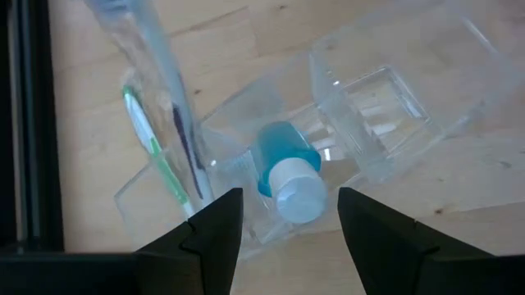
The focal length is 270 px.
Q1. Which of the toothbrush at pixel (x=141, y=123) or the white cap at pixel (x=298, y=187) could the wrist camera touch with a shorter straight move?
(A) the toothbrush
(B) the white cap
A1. (B)

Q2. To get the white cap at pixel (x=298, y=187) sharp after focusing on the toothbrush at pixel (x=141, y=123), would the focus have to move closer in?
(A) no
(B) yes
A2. (B)

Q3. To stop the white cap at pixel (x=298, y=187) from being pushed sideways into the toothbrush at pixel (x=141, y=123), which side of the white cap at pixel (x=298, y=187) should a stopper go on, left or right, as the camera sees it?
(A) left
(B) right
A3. (A)

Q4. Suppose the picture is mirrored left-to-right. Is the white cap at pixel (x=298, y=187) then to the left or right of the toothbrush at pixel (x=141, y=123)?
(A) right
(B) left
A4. (B)

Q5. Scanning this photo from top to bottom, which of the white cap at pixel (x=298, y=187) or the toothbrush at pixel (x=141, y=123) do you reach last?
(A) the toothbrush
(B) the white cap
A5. (B)

